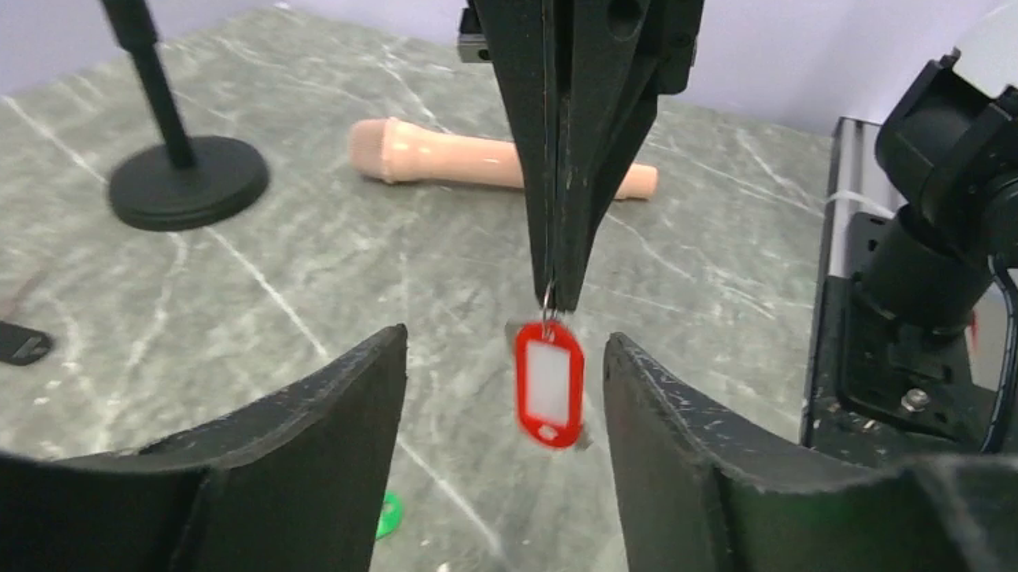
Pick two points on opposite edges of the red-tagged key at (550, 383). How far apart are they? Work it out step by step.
Real span ≈ 2.1 cm
Edge pixels: (516, 383), (583, 383)
Span in pixels = 583 − 516 = 67 px
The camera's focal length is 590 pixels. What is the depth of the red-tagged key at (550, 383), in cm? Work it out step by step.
Distance = focal length × real span / span in pixels = 590 × 2.1 / 67 = 18.5 cm
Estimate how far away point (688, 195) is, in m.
0.48
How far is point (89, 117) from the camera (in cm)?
51.8
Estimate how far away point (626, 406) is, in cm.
11.3
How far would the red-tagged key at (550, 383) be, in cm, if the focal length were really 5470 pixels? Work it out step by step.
Distance = focal length × real span / span in pixels = 5470 × 2.1 / 67 = 171.4 cm
